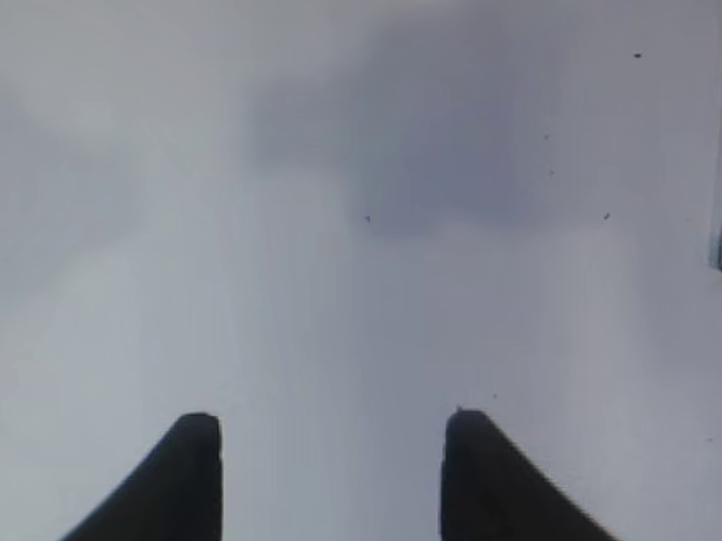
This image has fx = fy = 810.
distance from camera to the spot at (329, 466)? Round it. Tell me briefly. I'd estimate 0.25 m.
Depth to the spot at (387, 255), please. Round it. Tell me briefly. Roughly 0.25 m from the viewpoint.
In this picture, how far from the camera is the spot at (706, 497)? Round it. Tell me briefly. That's 0.27 m.
Say the depth of the spot at (527, 178). Round it. Tell me briefly. I'd say 0.26 m.
Range to the spot at (688, 480)? Round it. Tell me briefly. Somewhere near 0.27 m.
Report the depth value at the spot at (324, 331). Round it. Tell me briefly. The spot at (324, 331) sits about 0.25 m away.
